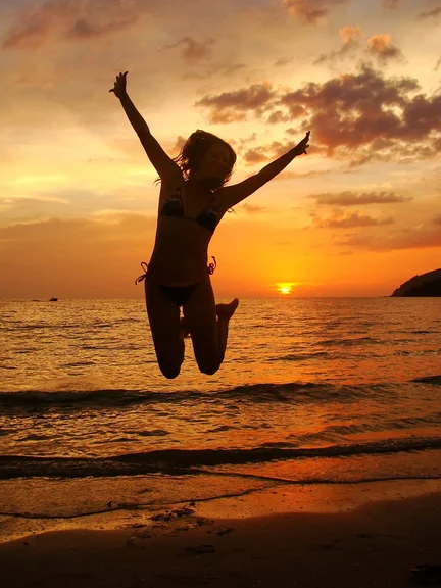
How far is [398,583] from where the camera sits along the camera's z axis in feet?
16.0

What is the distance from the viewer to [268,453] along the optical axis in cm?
983

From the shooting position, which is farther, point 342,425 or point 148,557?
point 342,425

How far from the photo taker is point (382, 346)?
32529 millimetres

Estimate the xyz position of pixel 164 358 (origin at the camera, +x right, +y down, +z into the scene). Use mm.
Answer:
(-584, 680, 5853)

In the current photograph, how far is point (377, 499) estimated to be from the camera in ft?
23.4

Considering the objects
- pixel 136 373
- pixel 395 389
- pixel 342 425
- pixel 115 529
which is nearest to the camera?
pixel 115 529

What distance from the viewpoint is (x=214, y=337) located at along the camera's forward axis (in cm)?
592

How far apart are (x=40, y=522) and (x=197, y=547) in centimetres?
202

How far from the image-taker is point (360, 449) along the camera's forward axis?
32.7ft

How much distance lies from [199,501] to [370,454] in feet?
12.4

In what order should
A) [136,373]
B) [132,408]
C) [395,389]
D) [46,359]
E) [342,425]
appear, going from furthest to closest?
[46,359], [136,373], [395,389], [132,408], [342,425]

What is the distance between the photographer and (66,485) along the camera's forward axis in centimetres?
802

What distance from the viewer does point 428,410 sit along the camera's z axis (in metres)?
13.8

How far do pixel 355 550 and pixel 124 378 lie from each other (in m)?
15.7

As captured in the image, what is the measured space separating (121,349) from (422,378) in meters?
16.7

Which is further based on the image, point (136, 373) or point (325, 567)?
point (136, 373)

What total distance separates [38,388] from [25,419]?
465 cm

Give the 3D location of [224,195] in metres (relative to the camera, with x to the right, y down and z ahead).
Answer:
(0.04, -1.03, 5.84)

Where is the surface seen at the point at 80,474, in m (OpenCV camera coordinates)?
(-2.17, 2.79, 8.61)

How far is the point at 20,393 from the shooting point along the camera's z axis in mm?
17182

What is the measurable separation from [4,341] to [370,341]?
23.3 meters
